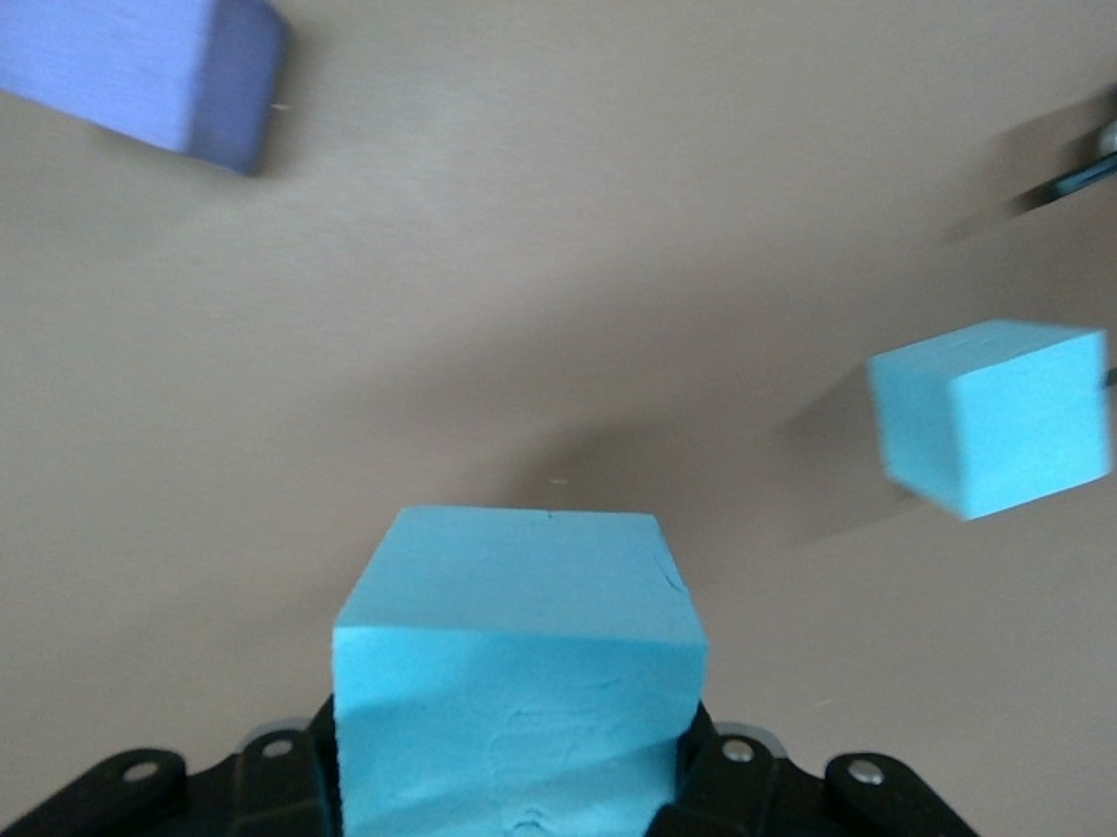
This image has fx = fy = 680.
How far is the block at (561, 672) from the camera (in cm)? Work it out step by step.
Real span ≈ 6.3 cm
Edge pixels: (334, 672), (704, 672)
Span in pixels = 704 - 334 = 370 px
Distance = focal length * real span / span in pixels = 680 * 6.3 / 370 = 11.6 cm
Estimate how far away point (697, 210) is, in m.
0.287
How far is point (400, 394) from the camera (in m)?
0.293
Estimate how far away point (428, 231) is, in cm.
27.8
